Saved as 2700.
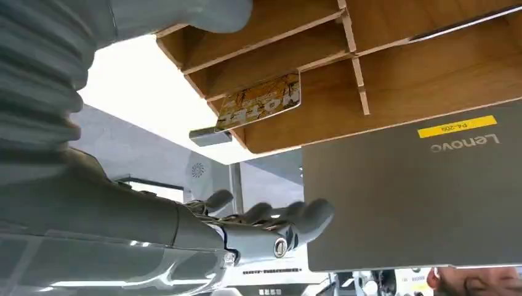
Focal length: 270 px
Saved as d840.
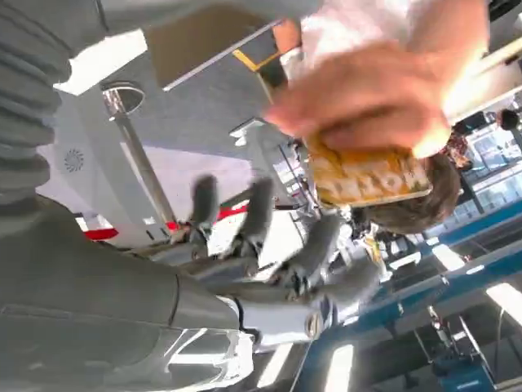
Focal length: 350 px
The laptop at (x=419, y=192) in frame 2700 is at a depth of 27.4 cm.
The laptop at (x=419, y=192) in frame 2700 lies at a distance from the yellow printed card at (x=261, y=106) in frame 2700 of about 21.2 cm.
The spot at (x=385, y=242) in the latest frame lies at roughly 202.8 cm from the camera.
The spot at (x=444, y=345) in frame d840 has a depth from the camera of 195.7 cm.
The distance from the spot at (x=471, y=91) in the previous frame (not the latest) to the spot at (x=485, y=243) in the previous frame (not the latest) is 14.6 cm.
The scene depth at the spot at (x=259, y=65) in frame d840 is 264.5 cm.
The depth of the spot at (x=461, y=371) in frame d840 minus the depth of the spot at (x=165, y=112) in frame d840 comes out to -92.7 cm.
